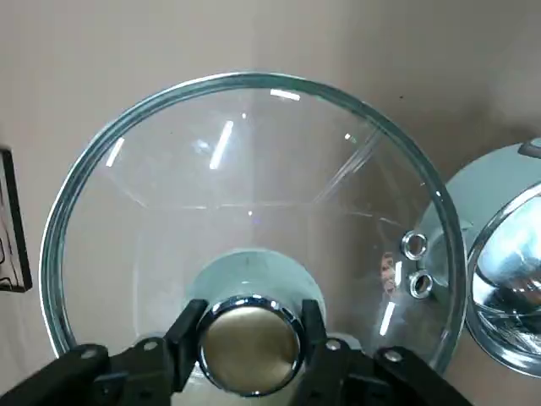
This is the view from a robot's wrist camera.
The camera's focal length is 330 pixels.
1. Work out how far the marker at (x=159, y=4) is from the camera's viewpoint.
no marker in view
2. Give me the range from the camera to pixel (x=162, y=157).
20.7 centimetres
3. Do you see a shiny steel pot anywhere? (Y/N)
Y
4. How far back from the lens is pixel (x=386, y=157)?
20.8 centimetres
